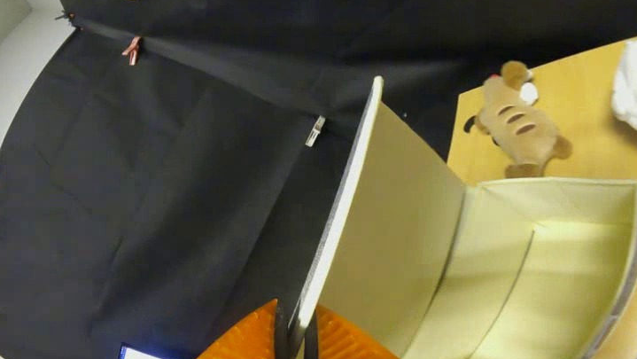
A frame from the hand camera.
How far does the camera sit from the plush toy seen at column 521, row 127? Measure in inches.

15.1 inches

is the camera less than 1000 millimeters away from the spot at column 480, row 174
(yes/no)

yes

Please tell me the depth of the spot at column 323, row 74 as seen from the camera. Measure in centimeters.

82.6 centimeters

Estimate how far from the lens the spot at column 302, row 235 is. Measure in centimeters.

88.0 centimeters

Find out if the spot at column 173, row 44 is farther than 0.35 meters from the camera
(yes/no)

yes

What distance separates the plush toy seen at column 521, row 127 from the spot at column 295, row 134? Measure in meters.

0.680 meters

